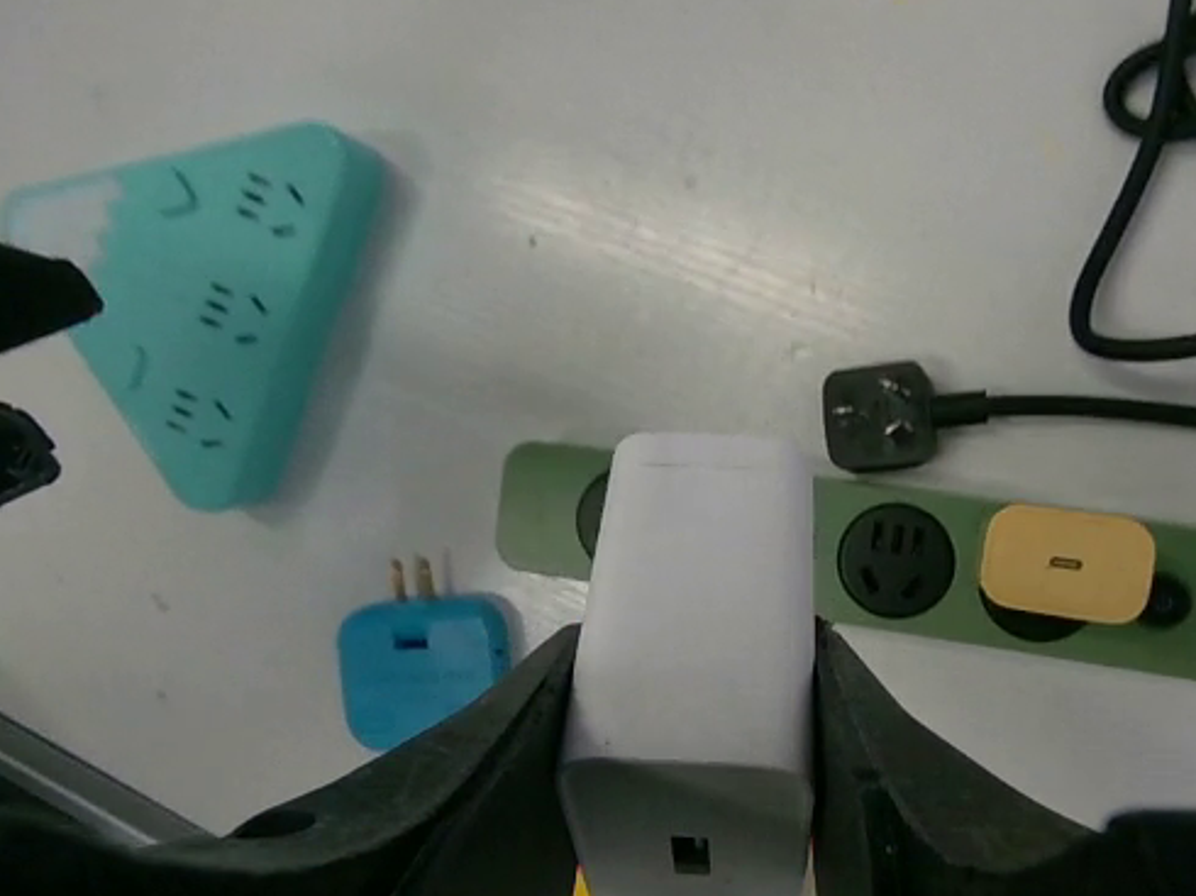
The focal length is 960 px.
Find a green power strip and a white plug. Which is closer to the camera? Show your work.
Green power strip: pixel (552, 494), depth ≈ 33.1 cm
White plug: pixel (689, 716), depth ≈ 11.4 cm
Comparison: 11.4 < 33.1
Closer: white plug
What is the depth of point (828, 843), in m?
0.107
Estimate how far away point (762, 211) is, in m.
0.337
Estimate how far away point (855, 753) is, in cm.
9.4
